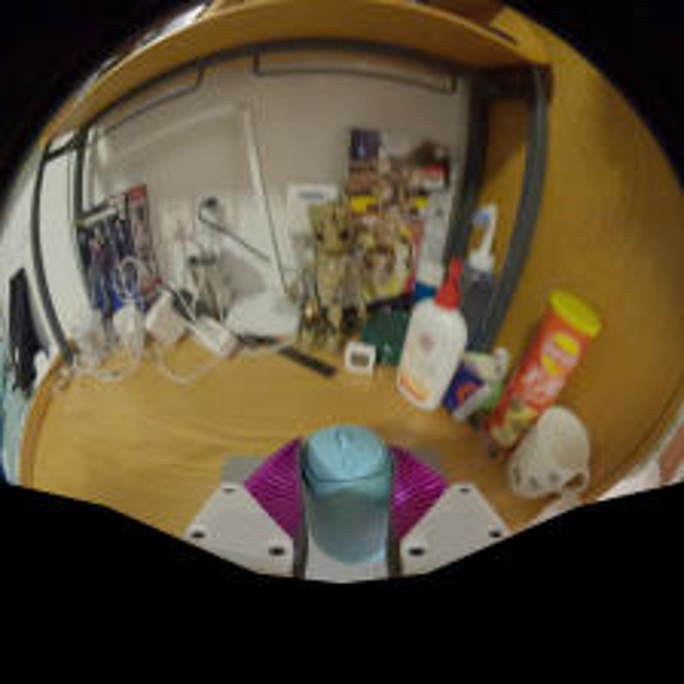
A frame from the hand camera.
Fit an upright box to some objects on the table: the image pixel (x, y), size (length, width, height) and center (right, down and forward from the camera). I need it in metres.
small white digital clock: [358, 358]; [0.048, 0.019, 0.041]; [0.028, 0.027, 0.405] m

